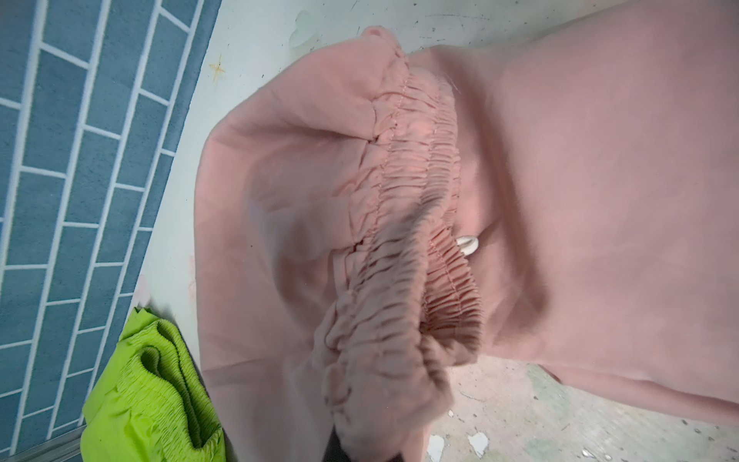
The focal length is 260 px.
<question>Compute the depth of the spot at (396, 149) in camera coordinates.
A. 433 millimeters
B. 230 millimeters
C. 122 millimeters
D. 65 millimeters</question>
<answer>C</answer>
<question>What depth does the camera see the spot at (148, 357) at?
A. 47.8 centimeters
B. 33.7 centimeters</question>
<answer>B</answer>
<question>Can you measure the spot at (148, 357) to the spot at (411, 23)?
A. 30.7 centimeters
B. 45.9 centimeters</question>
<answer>B</answer>
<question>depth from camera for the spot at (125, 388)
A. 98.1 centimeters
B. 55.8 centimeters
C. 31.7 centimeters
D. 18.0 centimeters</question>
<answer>C</answer>
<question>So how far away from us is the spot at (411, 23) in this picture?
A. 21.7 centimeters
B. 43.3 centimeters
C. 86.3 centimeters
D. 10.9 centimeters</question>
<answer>A</answer>
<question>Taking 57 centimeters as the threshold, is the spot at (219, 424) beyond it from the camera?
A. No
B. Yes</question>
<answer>A</answer>
